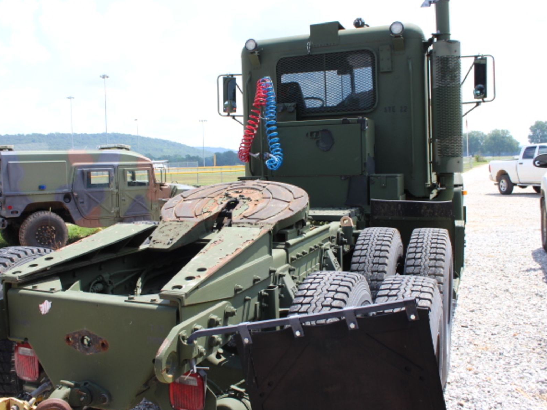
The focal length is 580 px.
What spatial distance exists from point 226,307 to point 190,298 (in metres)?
0.30

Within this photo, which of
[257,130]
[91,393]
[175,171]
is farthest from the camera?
[175,171]

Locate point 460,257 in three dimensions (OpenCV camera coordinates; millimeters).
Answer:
(1817, 512, 5680)

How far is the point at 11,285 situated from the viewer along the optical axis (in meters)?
3.13

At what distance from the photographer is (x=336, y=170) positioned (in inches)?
224

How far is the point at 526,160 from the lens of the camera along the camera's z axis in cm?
2025

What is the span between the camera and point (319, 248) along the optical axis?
4305 mm

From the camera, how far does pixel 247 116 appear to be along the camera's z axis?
6.51m

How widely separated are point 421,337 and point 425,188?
145 inches

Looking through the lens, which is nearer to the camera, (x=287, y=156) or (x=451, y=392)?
(x=451, y=392)

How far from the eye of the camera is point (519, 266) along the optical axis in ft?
27.0

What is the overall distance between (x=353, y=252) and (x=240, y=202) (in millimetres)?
1105

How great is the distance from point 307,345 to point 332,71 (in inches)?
159

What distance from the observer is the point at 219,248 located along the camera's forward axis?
10.4ft

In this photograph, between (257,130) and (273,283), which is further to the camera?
(257,130)

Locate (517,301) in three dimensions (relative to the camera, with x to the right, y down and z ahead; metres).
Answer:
(2.65, 1.05, 6.37)

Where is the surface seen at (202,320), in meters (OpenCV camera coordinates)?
(-0.34, 0.54, 2.70)

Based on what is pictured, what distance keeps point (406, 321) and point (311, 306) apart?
0.67m

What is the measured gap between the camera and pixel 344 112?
6.13m

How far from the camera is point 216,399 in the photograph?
278 centimetres

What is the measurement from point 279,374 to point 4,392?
1.82 m

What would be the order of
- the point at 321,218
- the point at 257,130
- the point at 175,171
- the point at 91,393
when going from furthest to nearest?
the point at 175,171 > the point at 257,130 > the point at 321,218 > the point at 91,393

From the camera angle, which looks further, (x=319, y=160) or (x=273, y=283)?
(x=319, y=160)
